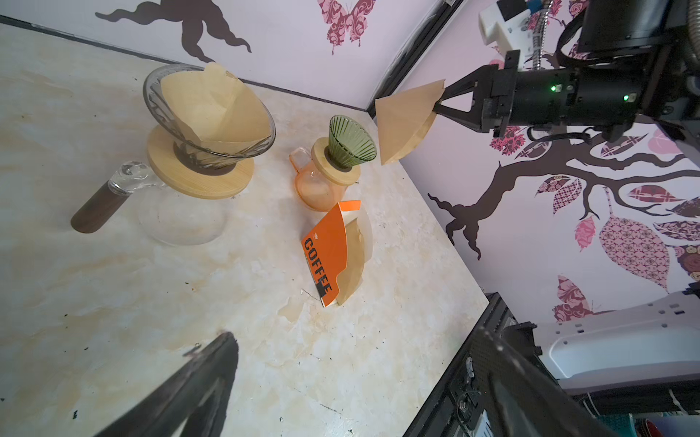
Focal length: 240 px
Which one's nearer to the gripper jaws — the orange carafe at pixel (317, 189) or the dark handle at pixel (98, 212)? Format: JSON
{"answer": "dark handle"}
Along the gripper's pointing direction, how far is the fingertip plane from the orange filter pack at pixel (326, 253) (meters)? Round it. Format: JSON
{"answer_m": 0.25}
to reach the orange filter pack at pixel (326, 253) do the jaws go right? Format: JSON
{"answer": false}
